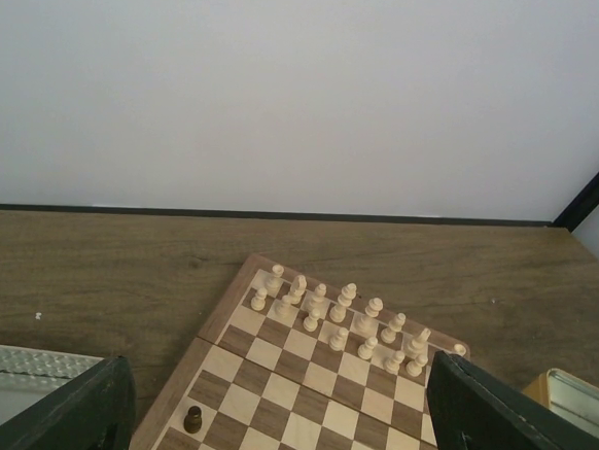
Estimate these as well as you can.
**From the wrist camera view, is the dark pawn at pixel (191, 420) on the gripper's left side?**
yes

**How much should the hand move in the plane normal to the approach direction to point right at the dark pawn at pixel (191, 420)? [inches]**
2.9 inches to the left, then 8.1 inches down

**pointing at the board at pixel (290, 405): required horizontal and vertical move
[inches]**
0.4 inches to the right, then 9.2 inches down

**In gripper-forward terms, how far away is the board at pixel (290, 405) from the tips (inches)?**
8.0 inches

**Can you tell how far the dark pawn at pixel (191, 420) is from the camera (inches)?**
12.9 inches

